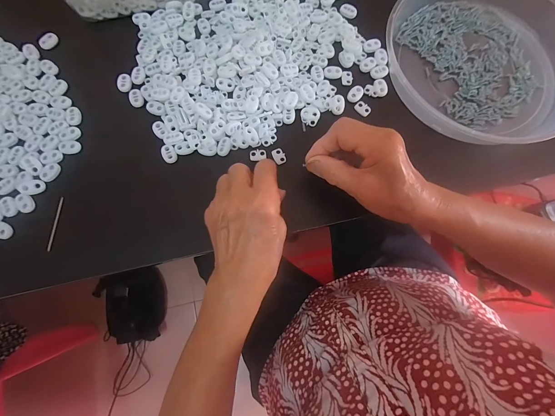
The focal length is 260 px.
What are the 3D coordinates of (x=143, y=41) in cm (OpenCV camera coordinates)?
(-16.7, -20.8, 32.7)

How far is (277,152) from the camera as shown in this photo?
30.3cm

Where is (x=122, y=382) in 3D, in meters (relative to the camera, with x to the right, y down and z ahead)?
(-0.530, 0.597, 0.898)

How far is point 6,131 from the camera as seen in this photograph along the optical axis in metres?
0.299

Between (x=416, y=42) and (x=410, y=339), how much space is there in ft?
1.152

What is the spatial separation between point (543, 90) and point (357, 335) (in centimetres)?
37.5

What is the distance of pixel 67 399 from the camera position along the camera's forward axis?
1192 mm

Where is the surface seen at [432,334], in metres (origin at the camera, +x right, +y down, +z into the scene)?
(0.137, 0.111, 0.231)

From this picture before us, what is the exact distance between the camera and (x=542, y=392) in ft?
0.557

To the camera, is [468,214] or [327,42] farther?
[327,42]

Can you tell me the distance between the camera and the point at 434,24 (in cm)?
34.4

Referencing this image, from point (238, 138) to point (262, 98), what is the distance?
0.190 feet

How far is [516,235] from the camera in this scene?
0.770 feet

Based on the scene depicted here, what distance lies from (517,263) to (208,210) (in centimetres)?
30.5

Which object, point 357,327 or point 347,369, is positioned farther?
point 357,327

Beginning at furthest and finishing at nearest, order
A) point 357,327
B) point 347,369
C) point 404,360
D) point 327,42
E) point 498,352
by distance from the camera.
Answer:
point 327,42
point 357,327
point 347,369
point 404,360
point 498,352

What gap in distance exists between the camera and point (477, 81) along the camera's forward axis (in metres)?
0.323

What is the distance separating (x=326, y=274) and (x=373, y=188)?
0.370 m

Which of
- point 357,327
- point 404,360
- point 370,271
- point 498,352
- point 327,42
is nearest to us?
point 498,352

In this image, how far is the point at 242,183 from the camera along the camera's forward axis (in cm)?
23.2

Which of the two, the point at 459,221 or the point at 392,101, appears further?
the point at 392,101

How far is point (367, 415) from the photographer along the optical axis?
0.674ft

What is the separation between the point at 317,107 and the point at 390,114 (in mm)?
92
